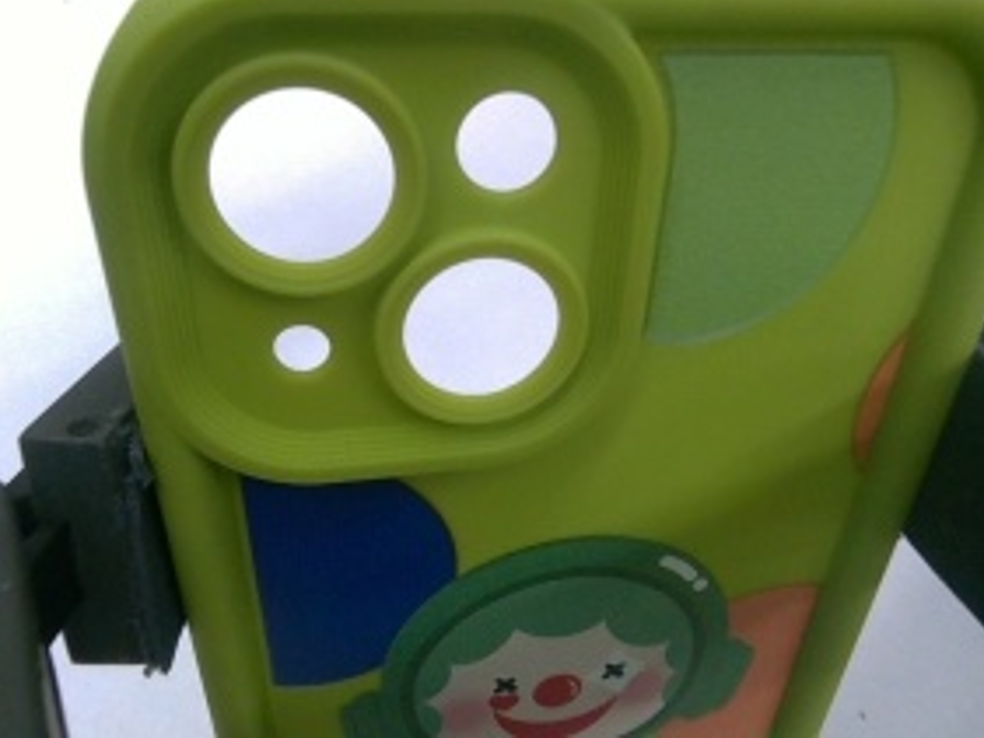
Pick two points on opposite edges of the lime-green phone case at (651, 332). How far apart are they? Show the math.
Real span ≈ 7.5 cm
Edges: (120, 332), (978, 332)
Span in the image = 978 − 120 = 858 px
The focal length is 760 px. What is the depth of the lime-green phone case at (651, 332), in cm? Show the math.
Distance = focal length × real span ÷ span in the image = 760 × 7.5 ÷ 858 = 6.6 cm
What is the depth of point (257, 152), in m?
0.26
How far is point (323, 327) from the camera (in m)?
0.06
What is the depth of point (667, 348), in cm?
6.5
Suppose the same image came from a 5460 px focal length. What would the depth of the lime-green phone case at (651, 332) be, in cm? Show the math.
Distance = focal length × real span ÷ span in the image = 5460 × 7.5 ÷ 858 = 47.7 cm
